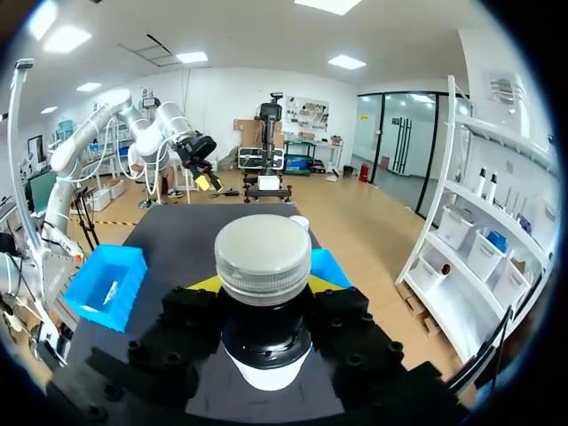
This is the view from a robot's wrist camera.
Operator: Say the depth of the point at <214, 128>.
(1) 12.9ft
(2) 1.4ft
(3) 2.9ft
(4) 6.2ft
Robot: 1
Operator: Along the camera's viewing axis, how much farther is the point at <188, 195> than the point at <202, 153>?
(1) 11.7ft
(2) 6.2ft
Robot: 2
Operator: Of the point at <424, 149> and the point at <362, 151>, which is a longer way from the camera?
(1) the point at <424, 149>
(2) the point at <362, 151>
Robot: 2
